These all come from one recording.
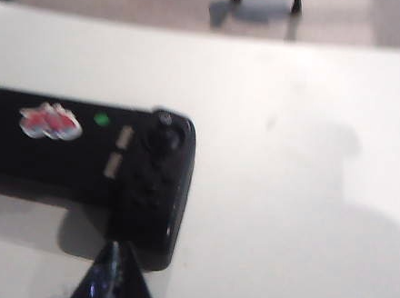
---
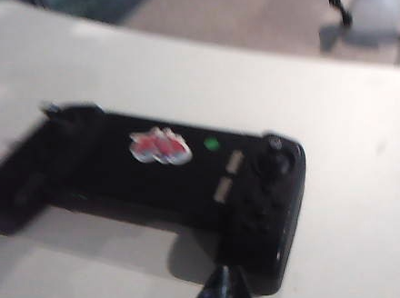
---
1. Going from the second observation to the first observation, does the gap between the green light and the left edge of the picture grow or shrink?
Shrink
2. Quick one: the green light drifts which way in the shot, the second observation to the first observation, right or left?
Left
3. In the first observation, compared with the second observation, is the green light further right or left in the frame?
Left
